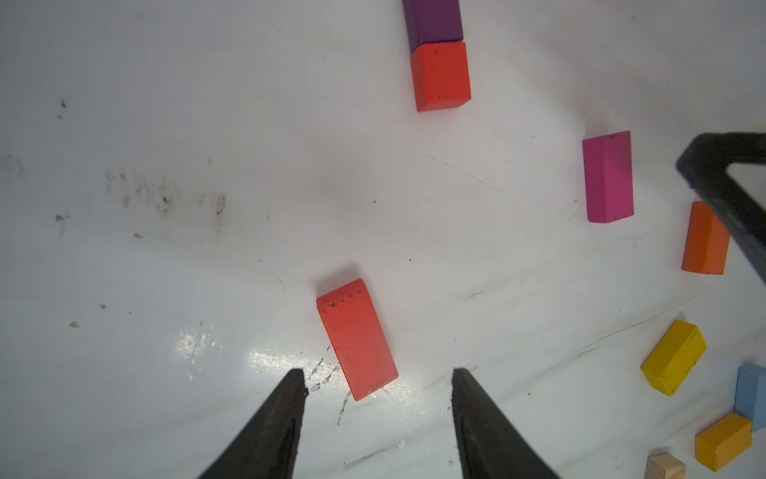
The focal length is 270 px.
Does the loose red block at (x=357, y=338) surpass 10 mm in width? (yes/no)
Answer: yes
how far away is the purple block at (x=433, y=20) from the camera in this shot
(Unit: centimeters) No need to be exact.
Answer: 15 cm
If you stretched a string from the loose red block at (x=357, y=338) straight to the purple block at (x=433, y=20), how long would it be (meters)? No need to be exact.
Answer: 0.17 m
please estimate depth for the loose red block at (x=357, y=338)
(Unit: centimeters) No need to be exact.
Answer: 15 cm
